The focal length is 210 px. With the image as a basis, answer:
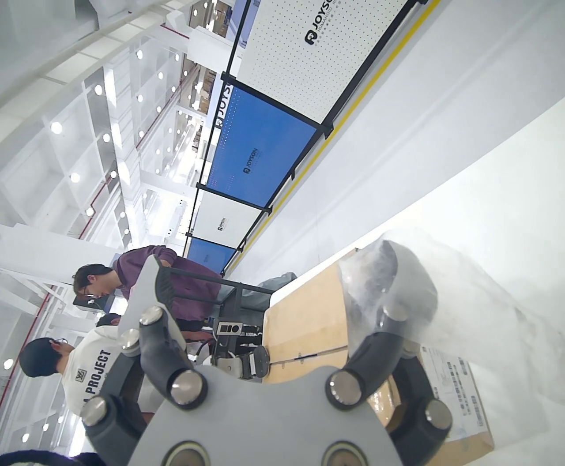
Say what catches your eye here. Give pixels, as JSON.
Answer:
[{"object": "cloudy clear film", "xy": [397, 281]}]

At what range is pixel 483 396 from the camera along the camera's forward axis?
236 millimetres

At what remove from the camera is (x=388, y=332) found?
71 mm

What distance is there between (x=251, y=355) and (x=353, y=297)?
1.378 ft

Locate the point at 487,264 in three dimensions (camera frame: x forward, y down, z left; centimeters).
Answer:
(27.3, 3.9, -29.3)

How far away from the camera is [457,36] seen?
41.74 inches

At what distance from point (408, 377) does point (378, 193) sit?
148.3cm

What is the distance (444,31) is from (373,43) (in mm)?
565

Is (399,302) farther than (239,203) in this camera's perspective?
No

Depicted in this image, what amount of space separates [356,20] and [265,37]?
71.4 cm

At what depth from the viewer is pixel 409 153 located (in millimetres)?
1224

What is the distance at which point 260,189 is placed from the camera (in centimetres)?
276.8

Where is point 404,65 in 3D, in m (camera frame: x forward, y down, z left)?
(1.443, -1.268, -0.960)

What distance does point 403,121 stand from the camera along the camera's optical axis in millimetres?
1321

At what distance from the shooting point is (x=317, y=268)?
66.5cm

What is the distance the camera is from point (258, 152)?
2348mm

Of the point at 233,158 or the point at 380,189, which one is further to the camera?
the point at 233,158
